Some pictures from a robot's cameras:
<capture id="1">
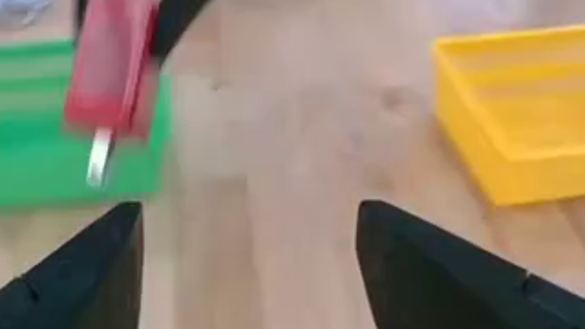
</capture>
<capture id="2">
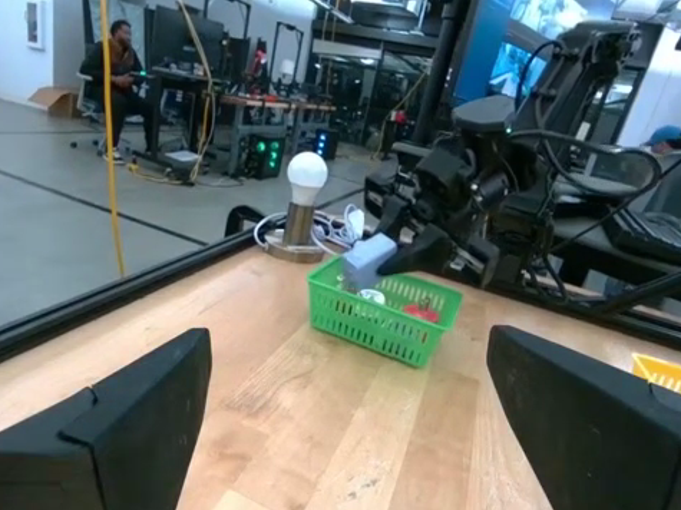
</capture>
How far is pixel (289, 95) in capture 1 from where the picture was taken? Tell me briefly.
Pixel (289, 95) in capture 1 is at a depth of 451 millimeters.
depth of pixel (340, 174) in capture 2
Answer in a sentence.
Pixel (340, 174) in capture 2 appears at a camera distance of 5075 millimeters.
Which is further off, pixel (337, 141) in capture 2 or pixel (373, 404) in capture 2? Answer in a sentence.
Between pixel (337, 141) in capture 2 and pixel (373, 404) in capture 2, the one lying at greater depth is pixel (337, 141) in capture 2.
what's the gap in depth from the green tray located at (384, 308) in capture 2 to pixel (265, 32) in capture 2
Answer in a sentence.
From the viewpoint, pixel (265, 32) in capture 2 is farther than the green tray located at (384, 308) in capture 2 by approximately 4380 millimeters.
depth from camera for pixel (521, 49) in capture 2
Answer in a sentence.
The picture puts pixel (521, 49) in capture 2 at a depth of 1172 millimeters.
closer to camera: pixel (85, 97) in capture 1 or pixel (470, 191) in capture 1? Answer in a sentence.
From the camera's viewpoint, the closer of pixel (85, 97) in capture 1 and pixel (470, 191) in capture 1 is pixel (85, 97) in capture 1.
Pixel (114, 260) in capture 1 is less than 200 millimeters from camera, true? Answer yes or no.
yes
